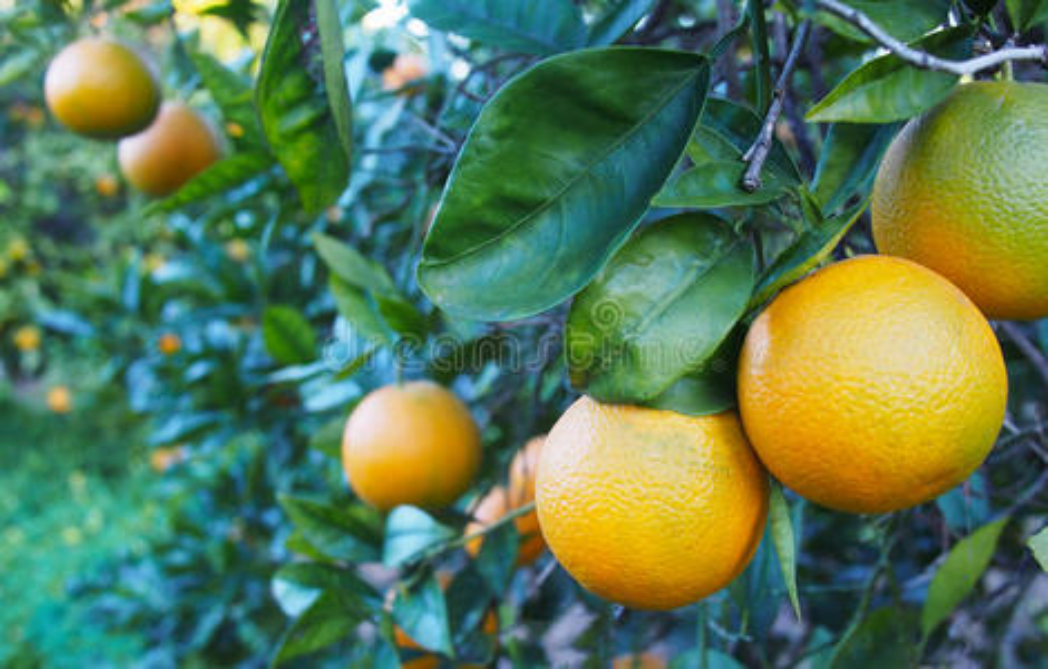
1. How wide do my fingers need to spread to hold the green leaf seen at (558, 177)?
The estimated width of the green leaf seen at (558, 177) is 5.5 centimetres.
2. Grasp planning: width of the orange seen at (872, 386)?
The width across the orange seen at (872, 386) works out to 7.3 centimetres.
3. depth of the twig seen at (772, 114)
Seen from the camera, the twig seen at (772, 114) lies at a depth of 32.2 centimetres.
4. How long is the green leaf seen at (558, 177), measured along its longest visible side?
Taking its longest dimension, the green leaf seen at (558, 177) measures about 10.1 centimetres.
5. So how far away from us is the green leaf seen at (558, 177) in this picture?
From the look of it, the green leaf seen at (558, 177) is 33.6 centimetres from the camera.
